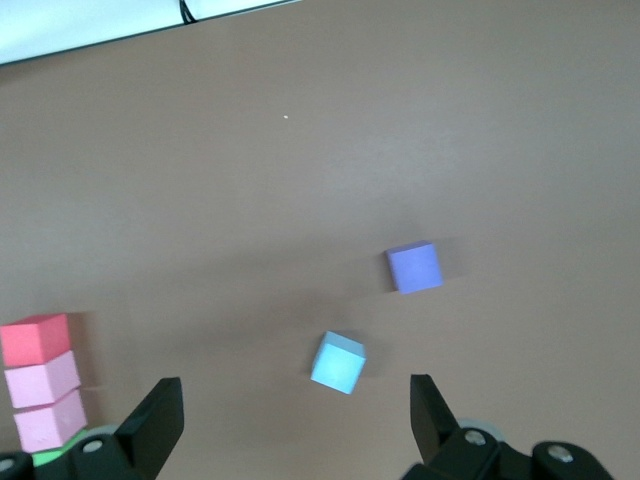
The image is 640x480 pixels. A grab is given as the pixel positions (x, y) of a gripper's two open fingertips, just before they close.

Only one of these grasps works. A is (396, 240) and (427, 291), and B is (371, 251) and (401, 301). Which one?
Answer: A

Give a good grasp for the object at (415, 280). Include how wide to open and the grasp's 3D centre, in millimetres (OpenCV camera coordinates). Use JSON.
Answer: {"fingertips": [[385, 272], [440, 259]], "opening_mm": 81, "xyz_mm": [132, 36, 565]}

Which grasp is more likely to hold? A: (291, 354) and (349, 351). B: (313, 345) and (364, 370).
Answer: B

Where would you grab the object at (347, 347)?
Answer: [[312, 350], [363, 370]]

